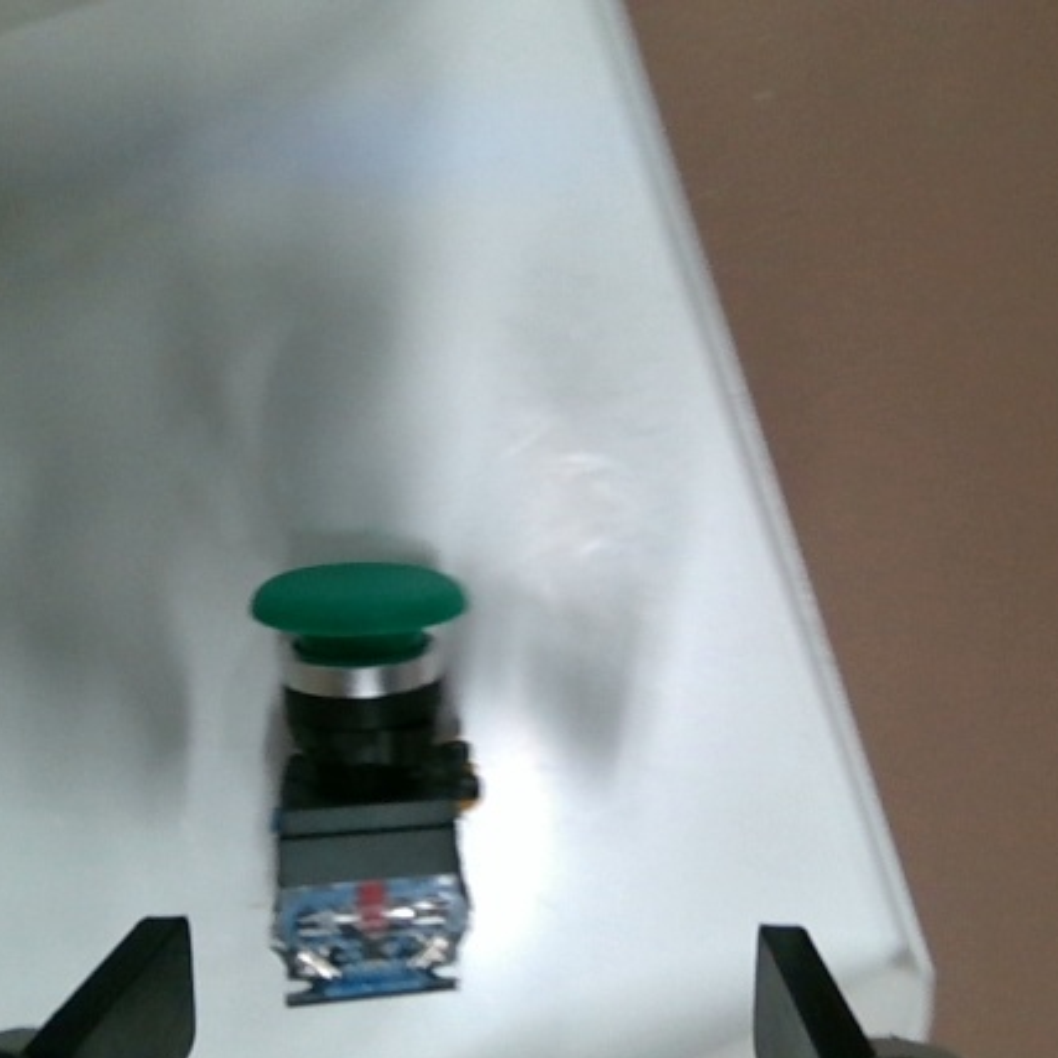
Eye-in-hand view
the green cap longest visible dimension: 4.2 cm
